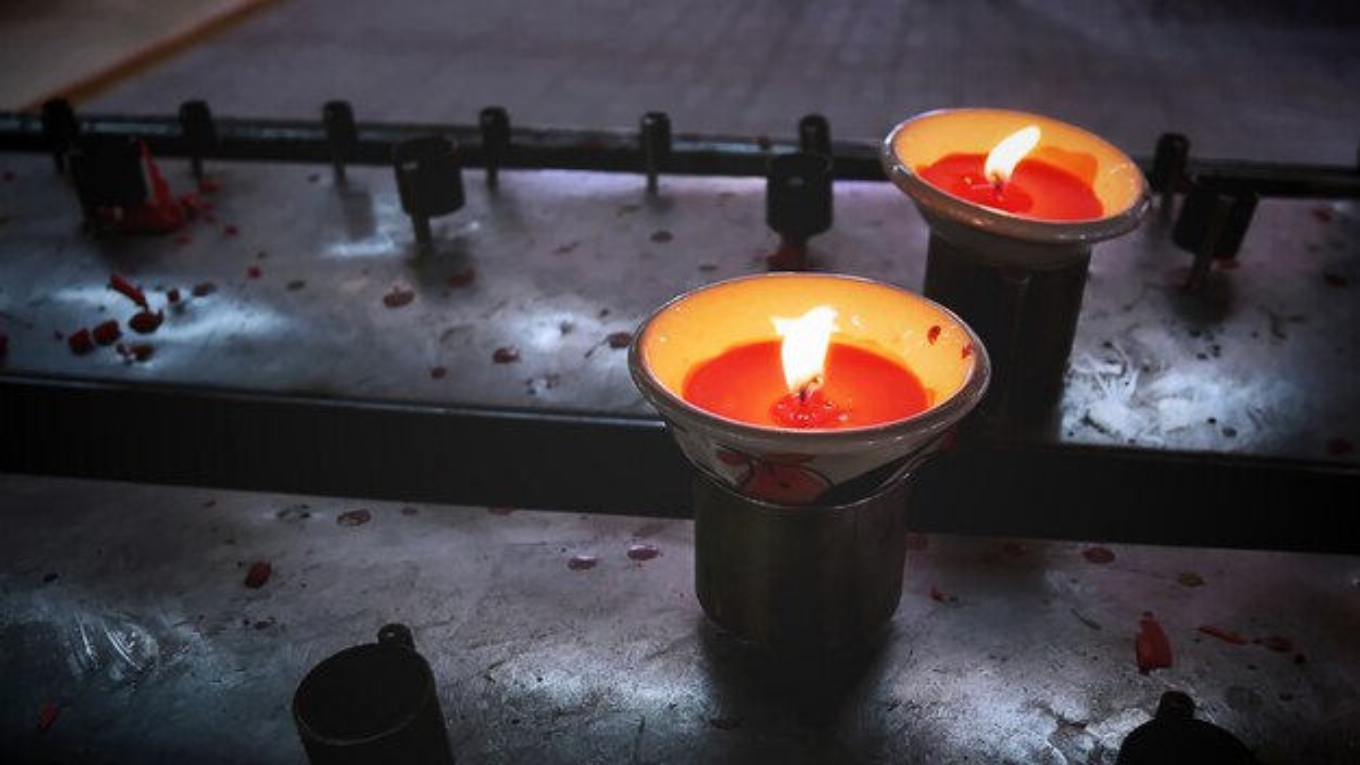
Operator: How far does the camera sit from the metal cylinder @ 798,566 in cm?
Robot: 39.8
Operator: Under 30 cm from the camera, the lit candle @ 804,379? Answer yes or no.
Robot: no
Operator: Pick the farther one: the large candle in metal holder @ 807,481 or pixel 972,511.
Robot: pixel 972,511
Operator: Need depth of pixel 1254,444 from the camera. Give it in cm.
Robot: 51.8
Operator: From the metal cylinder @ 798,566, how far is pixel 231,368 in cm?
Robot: 27.0
